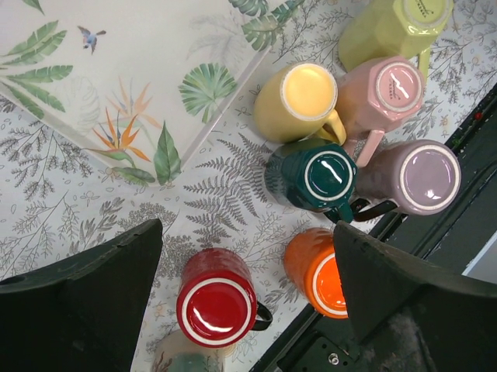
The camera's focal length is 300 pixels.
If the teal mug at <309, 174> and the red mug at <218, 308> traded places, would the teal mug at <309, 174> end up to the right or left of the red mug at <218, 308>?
Left
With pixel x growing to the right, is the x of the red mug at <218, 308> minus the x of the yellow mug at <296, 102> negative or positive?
Negative
